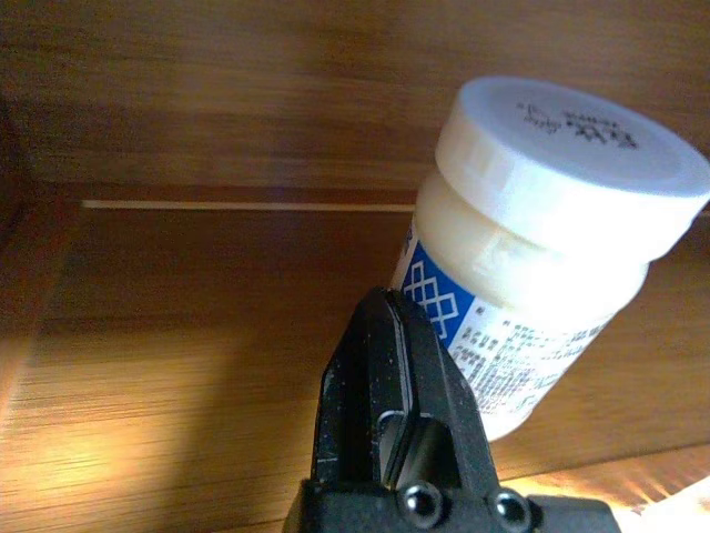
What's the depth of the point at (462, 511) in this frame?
5.9 cm
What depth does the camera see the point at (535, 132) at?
8.2 cm
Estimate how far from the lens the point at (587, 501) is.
6.4 cm
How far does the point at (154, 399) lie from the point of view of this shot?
13.9 cm
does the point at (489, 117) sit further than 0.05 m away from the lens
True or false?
True
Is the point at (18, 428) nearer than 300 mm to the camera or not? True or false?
True
